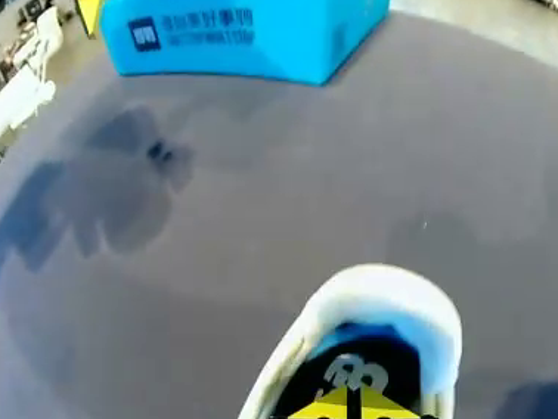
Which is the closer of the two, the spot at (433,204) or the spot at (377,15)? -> the spot at (433,204)
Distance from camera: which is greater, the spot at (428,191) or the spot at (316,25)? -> the spot at (316,25)
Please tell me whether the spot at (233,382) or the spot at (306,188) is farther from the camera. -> the spot at (306,188)
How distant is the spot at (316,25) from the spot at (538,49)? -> around 51.0cm
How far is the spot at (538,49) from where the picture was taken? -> around 40.9cm
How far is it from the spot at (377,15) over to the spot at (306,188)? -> around 35.2cm
